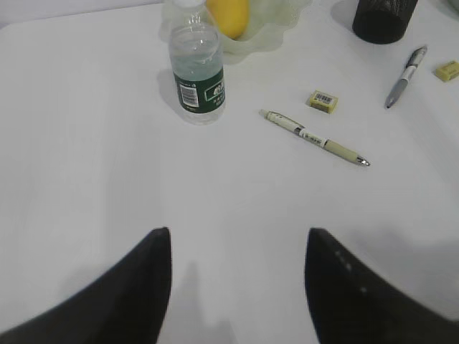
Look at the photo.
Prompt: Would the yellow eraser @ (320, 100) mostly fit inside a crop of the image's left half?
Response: no

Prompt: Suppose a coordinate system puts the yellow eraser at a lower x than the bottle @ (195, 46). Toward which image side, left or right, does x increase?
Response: left

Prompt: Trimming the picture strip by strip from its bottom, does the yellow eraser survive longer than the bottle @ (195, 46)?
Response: no

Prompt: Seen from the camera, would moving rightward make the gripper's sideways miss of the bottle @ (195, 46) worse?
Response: yes

